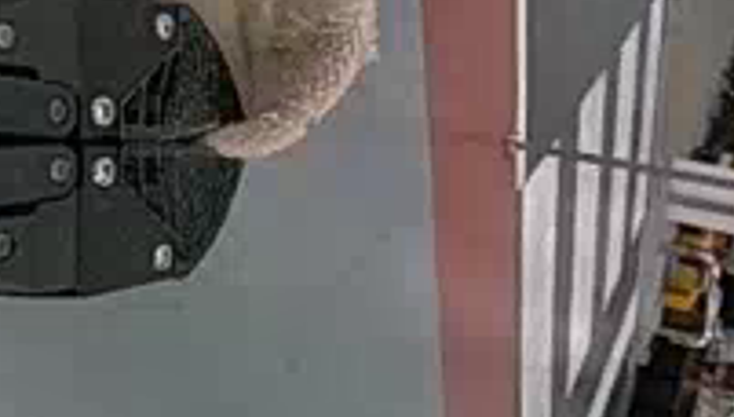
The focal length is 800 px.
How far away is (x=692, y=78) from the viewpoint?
27.334 ft

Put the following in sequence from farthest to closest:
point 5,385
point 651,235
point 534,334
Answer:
point 651,235 → point 534,334 → point 5,385

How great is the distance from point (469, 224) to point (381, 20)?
1208 millimetres

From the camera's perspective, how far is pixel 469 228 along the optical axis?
3.171 metres

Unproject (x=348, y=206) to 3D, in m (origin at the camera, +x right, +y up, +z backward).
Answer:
(-0.041, 0.008, -2.258)

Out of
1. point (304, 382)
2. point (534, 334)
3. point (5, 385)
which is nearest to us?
point (5, 385)

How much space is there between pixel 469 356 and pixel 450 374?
0.211m

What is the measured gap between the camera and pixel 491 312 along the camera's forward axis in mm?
3617

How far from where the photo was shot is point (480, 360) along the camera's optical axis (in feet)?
11.822

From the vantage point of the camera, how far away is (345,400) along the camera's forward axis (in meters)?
2.483

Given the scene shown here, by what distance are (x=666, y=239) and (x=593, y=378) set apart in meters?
1.967

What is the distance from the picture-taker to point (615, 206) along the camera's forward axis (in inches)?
232.24

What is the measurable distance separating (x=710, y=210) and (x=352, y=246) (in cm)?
580.7

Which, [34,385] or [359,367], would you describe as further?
[359,367]

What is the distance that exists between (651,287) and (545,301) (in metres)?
3.866

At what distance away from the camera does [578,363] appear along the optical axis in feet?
18.773

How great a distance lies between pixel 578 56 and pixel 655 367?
19.862ft

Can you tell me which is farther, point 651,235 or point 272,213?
point 651,235

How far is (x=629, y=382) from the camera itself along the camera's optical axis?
8655mm

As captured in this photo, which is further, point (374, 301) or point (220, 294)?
point (374, 301)

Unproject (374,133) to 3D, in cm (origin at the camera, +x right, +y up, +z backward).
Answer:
(2.8, 21.6, -229.6)

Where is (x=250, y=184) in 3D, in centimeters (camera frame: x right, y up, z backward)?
(-25.0, 5.6, -183.8)

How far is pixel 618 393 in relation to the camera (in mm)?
8013
